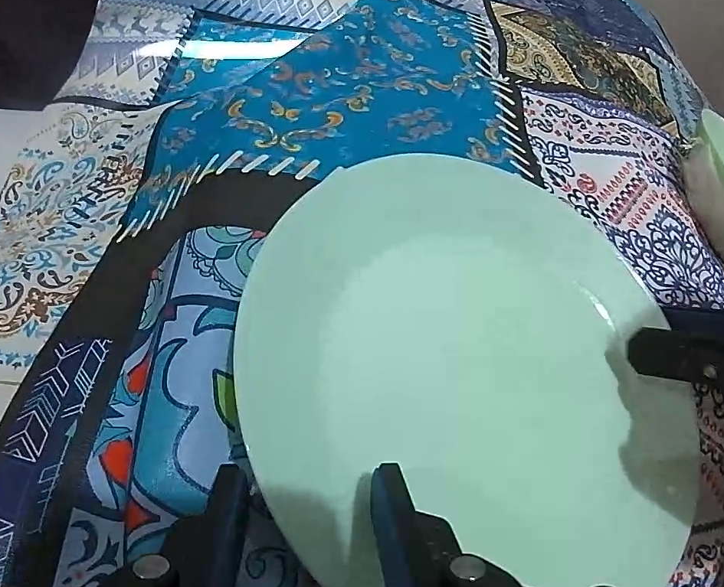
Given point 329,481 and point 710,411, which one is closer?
point 329,481

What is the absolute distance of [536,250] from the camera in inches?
7.02

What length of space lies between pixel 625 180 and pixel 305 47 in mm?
198

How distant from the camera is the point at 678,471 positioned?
145 mm

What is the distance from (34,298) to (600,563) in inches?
9.53

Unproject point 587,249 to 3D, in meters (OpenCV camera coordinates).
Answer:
(0.095, -0.021, 0.182)

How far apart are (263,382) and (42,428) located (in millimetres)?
80

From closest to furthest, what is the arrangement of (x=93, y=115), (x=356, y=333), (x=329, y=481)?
(x=329, y=481)
(x=356, y=333)
(x=93, y=115)

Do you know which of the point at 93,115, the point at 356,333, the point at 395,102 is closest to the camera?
the point at 356,333

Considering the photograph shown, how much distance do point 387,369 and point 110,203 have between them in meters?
0.18

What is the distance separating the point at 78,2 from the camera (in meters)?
0.28

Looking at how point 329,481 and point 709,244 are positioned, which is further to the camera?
point 709,244

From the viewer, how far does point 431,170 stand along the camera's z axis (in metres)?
0.17

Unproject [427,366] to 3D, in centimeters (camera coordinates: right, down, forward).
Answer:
(2.1, 2.2, 14.5)

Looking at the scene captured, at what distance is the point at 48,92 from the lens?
0.920ft

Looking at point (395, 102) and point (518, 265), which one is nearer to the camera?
point (518, 265)

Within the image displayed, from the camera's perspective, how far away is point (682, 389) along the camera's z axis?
161mm

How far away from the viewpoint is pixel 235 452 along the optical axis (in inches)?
4.52

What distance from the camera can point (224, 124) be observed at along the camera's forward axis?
191 mm

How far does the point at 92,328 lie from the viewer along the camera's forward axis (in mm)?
156

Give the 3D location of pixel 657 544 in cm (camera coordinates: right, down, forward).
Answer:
(11.0, 8.4, 12.7)

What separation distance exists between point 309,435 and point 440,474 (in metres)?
0.04

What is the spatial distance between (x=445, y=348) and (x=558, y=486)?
6.1 centimetres
